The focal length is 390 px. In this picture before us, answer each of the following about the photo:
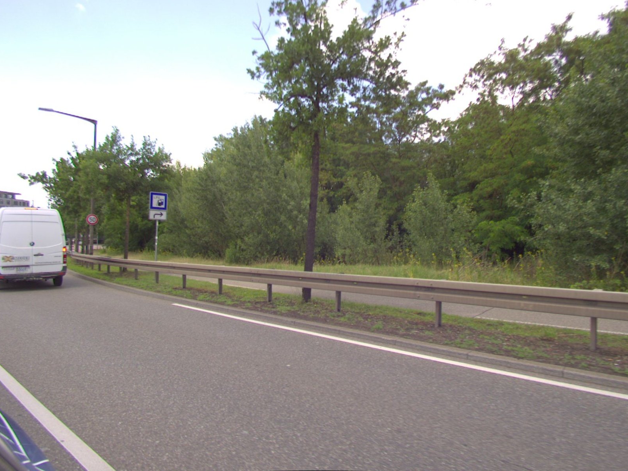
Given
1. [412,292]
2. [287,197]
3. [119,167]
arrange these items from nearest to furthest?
1. [412,292]
2. [119,167]
3. [287,197]

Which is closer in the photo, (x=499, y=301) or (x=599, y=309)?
(x=599, y=309)

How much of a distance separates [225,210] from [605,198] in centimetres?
1753

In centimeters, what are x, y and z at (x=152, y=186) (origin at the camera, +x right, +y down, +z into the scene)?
(-693, -207, 1696)

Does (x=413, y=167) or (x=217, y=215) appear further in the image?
(x=217, y=215)

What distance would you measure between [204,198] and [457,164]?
55.6ft

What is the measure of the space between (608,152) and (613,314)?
6723mm

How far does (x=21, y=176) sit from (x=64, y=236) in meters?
18.3

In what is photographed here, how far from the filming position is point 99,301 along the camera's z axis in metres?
10.3

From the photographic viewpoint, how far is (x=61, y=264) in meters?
11.8

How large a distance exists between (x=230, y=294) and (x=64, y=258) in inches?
219

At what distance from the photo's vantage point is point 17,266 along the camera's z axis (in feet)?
36.3

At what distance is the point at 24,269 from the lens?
1117 centimetres

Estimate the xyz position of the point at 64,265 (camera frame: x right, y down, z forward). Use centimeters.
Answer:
(-752, 89, 1189)

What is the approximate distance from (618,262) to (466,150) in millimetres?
15442

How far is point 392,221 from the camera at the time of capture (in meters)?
24.8

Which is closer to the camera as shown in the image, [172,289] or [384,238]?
[172,289]

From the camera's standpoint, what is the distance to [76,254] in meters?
12.3

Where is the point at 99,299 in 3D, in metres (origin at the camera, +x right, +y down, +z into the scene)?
(-5.75, 1.68, 10.61)

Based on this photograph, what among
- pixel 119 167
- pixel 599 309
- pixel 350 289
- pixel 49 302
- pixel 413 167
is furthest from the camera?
pixel 413 167

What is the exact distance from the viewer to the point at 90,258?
726 inches

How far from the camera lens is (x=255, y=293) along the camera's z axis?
10.6 meters

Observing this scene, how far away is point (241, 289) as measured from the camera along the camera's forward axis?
11365mm
